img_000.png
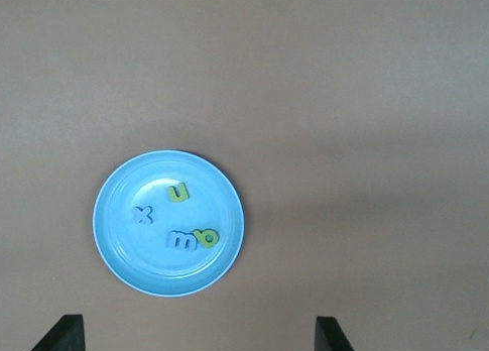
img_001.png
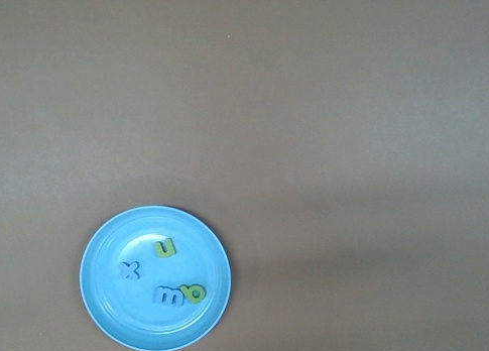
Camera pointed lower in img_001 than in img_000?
No.
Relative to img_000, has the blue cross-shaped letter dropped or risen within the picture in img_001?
Dropped.
